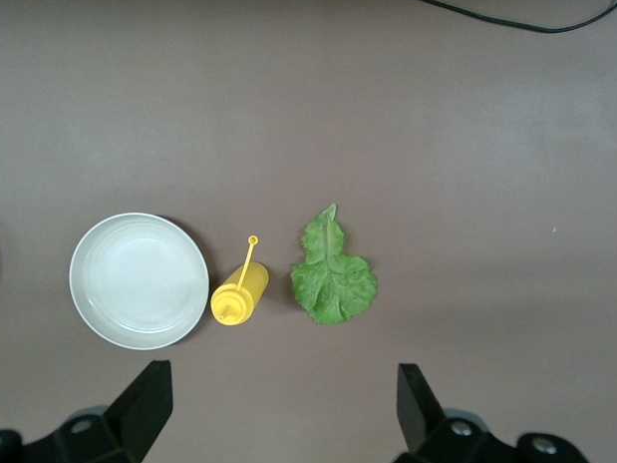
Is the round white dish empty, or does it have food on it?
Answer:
The round white dish is empty.
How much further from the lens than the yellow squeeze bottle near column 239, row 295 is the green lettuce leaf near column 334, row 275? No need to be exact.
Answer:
~13 centimetres
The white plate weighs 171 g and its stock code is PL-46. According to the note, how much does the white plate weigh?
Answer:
171 g
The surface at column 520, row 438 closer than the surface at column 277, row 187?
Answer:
yes
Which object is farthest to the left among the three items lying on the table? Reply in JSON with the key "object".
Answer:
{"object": "plate"}
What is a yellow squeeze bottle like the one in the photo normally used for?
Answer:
It is normally used for holding and squeezing out sauces such as mustard.
